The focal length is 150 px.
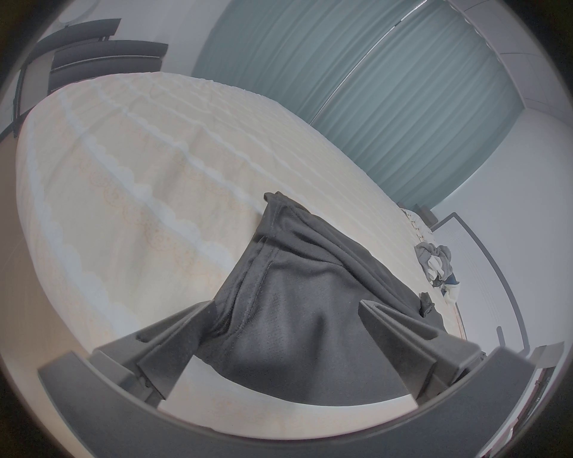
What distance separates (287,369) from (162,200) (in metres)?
0.159

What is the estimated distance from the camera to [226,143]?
0.217 m

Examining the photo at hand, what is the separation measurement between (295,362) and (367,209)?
46.0 cm

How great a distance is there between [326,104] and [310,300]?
1.714 m

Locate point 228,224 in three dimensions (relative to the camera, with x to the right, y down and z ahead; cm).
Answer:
(-5.3, -0.4, 13.7)

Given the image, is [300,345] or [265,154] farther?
[265,154]

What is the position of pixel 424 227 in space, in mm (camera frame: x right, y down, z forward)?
(1161, -15, 1038)

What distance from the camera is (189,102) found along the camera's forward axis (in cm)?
24.4

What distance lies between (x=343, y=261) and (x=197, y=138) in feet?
0.833

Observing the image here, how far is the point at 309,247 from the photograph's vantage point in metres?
0.157

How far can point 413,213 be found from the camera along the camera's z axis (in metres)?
1.219

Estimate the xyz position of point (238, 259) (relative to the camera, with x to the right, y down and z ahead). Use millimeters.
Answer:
(-39, 25, 124)

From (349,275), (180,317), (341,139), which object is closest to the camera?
(180,317)

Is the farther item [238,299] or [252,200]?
[252,200]

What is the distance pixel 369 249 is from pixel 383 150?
5.190 feet

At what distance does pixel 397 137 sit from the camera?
1203 millimetres

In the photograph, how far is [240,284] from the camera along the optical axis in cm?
10.4

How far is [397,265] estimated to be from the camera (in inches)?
12.91

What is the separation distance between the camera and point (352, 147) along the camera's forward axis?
1397 mm

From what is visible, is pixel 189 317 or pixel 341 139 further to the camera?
pixel 341 139

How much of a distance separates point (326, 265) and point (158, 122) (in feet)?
0.954

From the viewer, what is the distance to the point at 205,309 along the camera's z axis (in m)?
0.076

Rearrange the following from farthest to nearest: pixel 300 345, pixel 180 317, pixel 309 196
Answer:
pixel 309 196, pixel 300 345, pixel 180 317
